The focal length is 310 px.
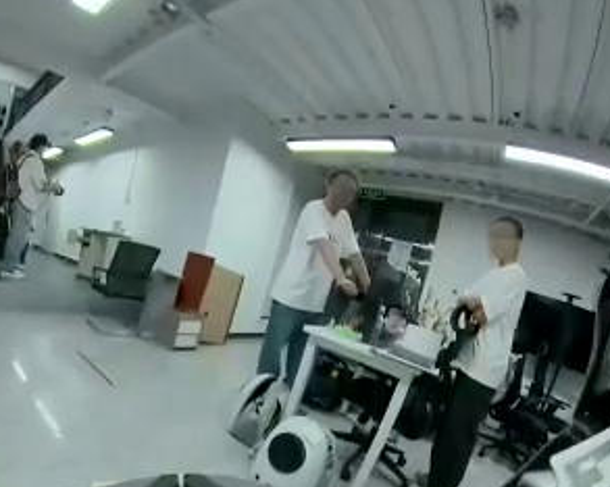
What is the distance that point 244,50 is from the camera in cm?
285.7

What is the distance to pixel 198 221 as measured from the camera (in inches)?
141.11

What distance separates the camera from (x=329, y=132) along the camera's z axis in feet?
13.04

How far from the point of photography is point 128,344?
251.8cm

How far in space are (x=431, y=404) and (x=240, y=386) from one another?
1535 mm

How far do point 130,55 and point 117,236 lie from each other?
2.30 metres

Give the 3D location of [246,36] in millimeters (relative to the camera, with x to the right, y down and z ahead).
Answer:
(-373, -1823, 2644)

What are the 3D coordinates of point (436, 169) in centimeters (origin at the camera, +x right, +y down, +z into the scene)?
(164.3, -93.4, 419.6)

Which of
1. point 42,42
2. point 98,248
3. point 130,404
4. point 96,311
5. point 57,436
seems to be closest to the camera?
point 57,436

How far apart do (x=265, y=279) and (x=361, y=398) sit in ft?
9.69

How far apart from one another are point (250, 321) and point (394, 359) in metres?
3.26

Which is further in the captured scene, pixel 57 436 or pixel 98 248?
pixel 98 248

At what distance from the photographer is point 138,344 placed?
2.62 meters

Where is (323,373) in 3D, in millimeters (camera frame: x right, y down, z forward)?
(203, 1061, 2565)

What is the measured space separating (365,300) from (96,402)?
1.76m

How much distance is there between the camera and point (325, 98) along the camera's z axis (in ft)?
11.65

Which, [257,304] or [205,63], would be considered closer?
[205,63]

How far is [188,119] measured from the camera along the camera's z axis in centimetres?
405.2

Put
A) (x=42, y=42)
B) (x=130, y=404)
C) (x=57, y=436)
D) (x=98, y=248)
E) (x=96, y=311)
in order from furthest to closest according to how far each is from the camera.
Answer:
(x=98, y=248) → (x=96, y=311) → (x=42, y=42) → (x=130, y=404) → (x=57, y=436)

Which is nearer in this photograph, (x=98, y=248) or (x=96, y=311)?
(x=96, y=311)

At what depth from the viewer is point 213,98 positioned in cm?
383.0

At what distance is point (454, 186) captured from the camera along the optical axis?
15.467 ft

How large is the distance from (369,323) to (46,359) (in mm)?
2198
